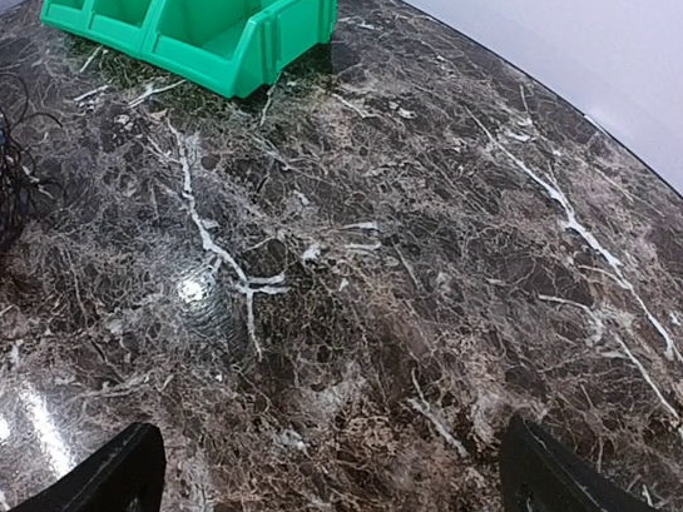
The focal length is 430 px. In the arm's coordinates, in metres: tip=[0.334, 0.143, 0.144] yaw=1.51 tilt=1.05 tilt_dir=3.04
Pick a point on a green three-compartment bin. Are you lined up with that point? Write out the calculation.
Green three-compartment bin: pixel (221, 14)
Spot straight below the gripper: (315, 474)
Offset right in the picture ≈ -0.113 m
Offset up in the picture ≈ 0.417 m
Picture right, in the arm's axes = (cos(yaw), sin(yaw)) = (cos(1.51), sin(1.51)) = (0.061, 0.998)
Picture up, in the arm's axes = (-sin(yaw), cos(yaw)) = (-0.998, 0.061)
Move = offset right * picture right + offset up * picture up = -0.113 * (0.061, 0.998) + 0.417 * (-0.998, 0.061) = (-0.423, -0.087) m
Goal = tip + move = (0.334, 0.143) + (-0.423, -0.087) = (-0.089, 0.056) m
Distance to move = sqrt((-0.423)^2 + (-0.087)^2) = 0.432 m
Lined up (within 0.02 m)? 0.432 >= 0.02, so no
